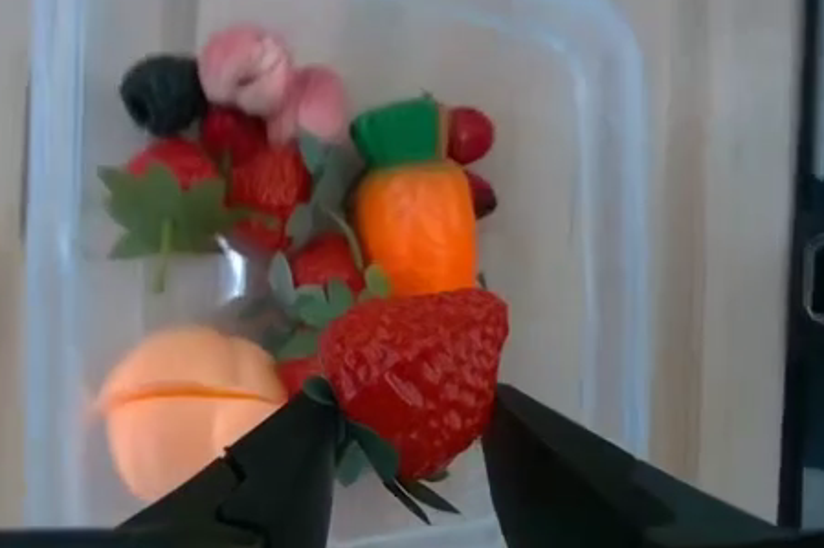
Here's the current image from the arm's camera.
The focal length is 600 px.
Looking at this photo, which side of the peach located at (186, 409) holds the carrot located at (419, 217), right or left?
right
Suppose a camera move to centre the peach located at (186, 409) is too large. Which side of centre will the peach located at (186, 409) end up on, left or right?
right
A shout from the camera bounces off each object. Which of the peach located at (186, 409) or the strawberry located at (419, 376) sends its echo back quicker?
the strawberry
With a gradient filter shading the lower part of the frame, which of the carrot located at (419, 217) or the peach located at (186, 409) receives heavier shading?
the peach
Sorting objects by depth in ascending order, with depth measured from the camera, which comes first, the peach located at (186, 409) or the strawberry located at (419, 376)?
the strawberry
